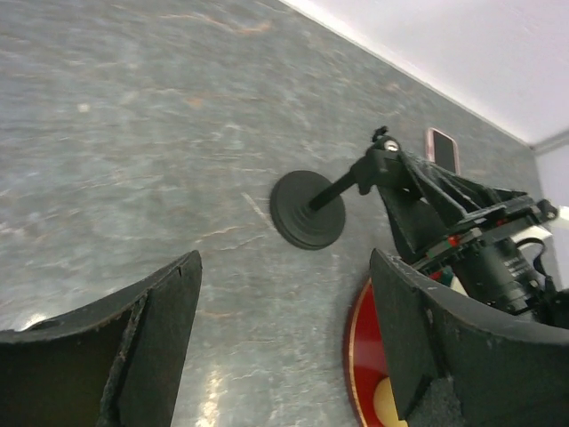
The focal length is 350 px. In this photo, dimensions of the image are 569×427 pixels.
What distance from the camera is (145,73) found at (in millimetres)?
427

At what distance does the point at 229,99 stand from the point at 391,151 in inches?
9.92

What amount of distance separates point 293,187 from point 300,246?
0.080 metres

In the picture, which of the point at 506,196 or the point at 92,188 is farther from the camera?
the point at 92,188

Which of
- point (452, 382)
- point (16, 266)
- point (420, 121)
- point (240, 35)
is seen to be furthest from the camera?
point (420, 121)

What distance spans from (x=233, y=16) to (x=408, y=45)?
0.357 metres

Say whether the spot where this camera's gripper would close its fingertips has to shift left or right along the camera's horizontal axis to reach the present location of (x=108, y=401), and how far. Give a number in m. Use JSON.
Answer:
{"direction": "left", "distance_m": 0.037}

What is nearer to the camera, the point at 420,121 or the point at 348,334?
the point at 348,334

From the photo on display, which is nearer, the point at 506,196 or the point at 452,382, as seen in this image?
the point at 452,382

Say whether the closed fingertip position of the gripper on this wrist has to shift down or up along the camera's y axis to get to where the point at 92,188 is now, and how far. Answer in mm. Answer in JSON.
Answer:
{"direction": "up", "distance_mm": 46}

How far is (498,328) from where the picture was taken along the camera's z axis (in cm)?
6.9

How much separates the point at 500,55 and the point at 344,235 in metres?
0.517

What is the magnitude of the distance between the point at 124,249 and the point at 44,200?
0.087 meters

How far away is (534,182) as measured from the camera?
84.1cm

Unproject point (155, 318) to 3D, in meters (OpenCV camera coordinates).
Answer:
(-0.038, 0.030, 0.098)

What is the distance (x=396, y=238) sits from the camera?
13.19 inches

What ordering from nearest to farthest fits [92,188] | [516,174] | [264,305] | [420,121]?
[92,188] → [264,305] → [420,121] → [516,174]

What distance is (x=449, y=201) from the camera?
0.279 meters

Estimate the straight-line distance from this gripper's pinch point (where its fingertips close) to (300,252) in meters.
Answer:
0.311

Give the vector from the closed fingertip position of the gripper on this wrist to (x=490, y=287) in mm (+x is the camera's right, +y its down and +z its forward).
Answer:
(162, 40, 127)

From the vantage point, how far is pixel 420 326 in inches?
3.68

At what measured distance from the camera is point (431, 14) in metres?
0.620

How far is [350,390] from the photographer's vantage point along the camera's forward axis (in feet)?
1.416

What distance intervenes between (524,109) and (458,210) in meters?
0.724

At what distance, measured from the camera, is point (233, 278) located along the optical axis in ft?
1.325

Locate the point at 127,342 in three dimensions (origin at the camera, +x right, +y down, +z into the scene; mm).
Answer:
(-38, 30, 82)

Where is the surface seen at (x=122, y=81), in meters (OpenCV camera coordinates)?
(-0.199, -0.158, 0.409)
